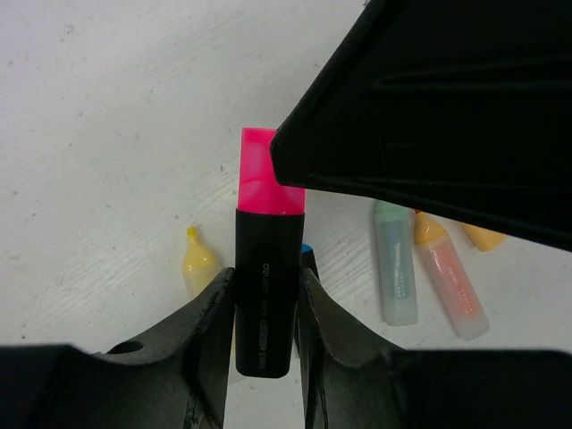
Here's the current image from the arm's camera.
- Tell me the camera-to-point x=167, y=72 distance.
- 23.6 cm
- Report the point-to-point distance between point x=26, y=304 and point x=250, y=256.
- 17.5 cm
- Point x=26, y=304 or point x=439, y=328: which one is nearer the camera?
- point x=26, y=304
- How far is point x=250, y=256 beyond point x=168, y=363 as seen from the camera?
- 7.4 cm
